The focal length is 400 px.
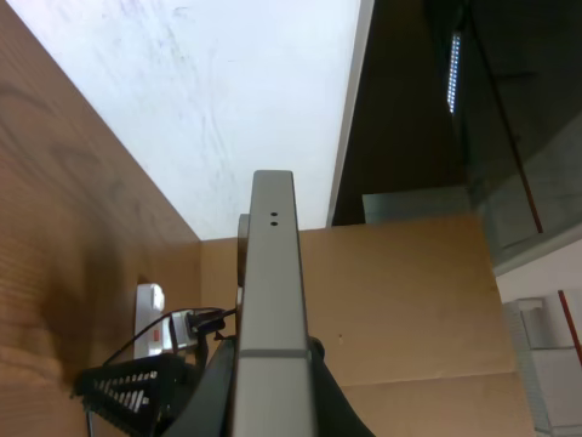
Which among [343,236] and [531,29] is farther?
[531,29]

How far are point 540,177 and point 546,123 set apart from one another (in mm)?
346

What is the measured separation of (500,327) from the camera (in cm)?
94.9

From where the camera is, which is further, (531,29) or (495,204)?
(495,204)

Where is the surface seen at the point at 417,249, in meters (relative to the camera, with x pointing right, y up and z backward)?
(0.328, -0.080, -1.029)

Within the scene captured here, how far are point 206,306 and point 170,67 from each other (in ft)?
2.440

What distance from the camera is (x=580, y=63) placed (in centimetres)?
216.8

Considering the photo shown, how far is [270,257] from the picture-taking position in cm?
9.9

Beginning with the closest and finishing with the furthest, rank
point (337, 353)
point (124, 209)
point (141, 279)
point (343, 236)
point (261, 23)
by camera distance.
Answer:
point (261, 23)
point (124, 209)
point (141, 279)
point (337, 353)
point (343, 236)

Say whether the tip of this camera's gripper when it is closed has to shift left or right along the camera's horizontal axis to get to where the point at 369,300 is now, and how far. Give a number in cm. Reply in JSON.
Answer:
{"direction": "right", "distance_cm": 20.0}

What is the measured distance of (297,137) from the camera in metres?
0.675

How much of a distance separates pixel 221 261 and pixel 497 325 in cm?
73.3

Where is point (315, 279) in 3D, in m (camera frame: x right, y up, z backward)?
(0.064, -0.160, -1.035)

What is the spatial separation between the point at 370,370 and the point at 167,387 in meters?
0.723

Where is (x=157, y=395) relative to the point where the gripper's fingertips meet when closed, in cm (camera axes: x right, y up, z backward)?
(-10.6, -11.1, -22.3)

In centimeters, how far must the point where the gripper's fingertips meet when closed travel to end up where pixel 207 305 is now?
103.9

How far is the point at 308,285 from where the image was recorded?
1.031m

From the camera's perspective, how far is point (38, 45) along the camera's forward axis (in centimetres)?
42.5

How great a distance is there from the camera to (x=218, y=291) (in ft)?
3.625

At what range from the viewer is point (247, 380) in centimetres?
7.0

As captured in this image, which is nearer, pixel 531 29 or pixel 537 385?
pixel 531 29

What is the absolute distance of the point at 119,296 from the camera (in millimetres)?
581

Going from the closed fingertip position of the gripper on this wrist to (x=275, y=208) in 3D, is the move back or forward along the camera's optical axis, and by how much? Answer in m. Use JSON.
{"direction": "forward", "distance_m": 0.023}

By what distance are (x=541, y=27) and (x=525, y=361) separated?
89.07 inches

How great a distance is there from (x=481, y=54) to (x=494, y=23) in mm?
236

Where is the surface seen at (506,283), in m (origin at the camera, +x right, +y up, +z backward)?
(1.301, -0.392, -2.406)

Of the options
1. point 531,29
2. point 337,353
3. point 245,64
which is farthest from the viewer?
point 531,29
